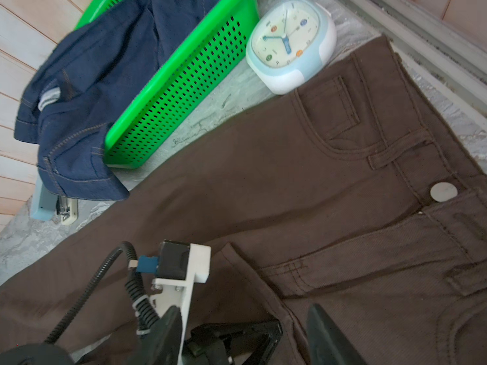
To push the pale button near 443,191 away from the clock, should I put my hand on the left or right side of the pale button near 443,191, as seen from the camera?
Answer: left
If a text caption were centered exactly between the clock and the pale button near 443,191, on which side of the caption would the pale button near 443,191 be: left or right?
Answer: right
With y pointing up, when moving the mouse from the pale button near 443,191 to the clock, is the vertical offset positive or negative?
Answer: positive
